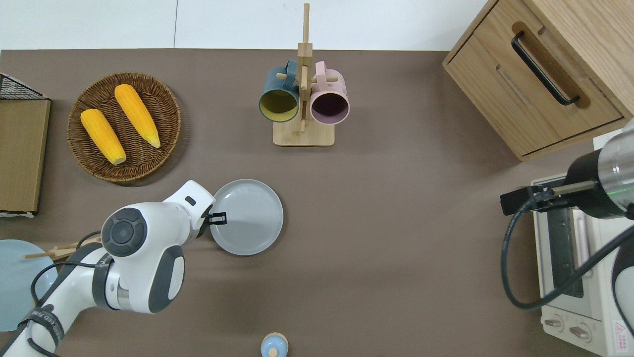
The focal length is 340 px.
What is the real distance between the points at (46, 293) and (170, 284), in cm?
16.8
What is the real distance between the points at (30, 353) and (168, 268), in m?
0.182
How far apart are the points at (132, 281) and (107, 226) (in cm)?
8.9
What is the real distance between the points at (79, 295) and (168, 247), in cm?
14.5
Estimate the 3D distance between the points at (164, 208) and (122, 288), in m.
0.133
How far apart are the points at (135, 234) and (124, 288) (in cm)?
9.5
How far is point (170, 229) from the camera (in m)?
0.553
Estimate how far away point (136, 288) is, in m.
0.517
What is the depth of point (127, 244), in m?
0.491
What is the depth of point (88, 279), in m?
0.526
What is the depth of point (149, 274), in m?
0.523
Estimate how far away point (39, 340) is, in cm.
44.8
